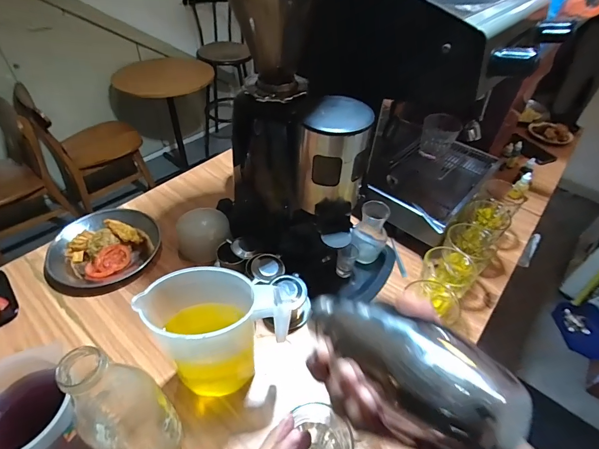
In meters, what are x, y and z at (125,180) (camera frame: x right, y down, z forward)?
(-1.257, -0.319, 2.466)

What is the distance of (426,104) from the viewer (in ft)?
1.931

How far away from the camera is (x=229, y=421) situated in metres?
0.519

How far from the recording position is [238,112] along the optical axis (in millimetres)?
615

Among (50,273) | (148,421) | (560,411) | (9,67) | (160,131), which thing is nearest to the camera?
(148,421)

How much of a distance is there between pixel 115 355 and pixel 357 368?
1.648 ft

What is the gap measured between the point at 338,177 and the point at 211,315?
11.55 inches

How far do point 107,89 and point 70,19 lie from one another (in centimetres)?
41.4

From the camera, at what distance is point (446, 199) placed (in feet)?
2.515

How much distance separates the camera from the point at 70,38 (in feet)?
6.529

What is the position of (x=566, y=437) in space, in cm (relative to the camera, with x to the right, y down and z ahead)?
(119.1, 95.1, 152.7)

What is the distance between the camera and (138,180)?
2542 mm

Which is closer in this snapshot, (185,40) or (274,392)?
(274,392)

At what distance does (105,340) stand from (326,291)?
0.445 meters

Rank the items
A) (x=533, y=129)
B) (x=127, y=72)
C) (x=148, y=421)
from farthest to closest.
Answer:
(x=127, y=72), (x=533, y=129), (x=148, y=421)

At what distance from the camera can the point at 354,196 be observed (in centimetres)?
60.6

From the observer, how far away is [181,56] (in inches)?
95.57

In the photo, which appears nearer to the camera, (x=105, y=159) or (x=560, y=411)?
(x=560, y=411)

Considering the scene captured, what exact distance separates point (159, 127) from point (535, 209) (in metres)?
2.520

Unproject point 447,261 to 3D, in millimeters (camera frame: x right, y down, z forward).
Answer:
(289, 72, 667)

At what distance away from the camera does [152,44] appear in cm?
230.0

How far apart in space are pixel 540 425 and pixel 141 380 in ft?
6.209
